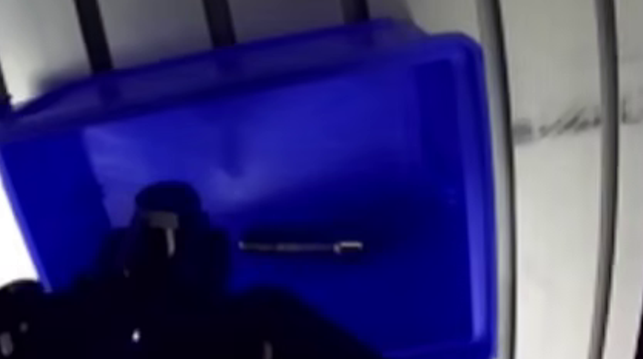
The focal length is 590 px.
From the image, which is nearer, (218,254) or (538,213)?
(218,254)

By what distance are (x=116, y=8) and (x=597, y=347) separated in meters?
0.279

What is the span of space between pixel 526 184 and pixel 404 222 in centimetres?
5.4

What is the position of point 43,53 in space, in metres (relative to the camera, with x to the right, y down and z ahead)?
(-0.110, -0.051, 0.214)

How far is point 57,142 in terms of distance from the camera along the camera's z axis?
215 millimetres

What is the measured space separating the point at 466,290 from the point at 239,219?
0.323 ft

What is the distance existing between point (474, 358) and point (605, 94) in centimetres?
12.8

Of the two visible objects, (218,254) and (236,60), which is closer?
(218,254)

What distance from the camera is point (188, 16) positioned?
0.210m

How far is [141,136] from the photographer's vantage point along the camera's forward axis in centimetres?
22.5

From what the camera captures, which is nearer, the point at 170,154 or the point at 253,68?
the point at 253,68

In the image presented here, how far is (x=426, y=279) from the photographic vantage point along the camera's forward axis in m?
0.214

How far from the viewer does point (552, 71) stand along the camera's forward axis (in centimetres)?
21.8

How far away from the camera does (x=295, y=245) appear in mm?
234

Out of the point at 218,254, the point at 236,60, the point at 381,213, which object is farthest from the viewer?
the point at 381,213

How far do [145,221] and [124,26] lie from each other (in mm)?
92

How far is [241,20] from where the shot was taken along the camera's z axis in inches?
8.33

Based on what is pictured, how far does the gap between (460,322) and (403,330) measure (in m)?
0.020

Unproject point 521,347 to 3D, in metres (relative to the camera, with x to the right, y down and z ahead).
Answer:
(0.098, 0.081, 0.266)

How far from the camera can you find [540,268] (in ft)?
0.821

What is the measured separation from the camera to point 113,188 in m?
0.234

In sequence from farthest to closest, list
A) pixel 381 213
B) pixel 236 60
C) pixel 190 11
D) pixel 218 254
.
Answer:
pixel 381 213 → pixel 190 11 → pixel 236 60 → pixel 218 254

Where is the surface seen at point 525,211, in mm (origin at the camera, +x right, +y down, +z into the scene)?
(86, 14, 240)
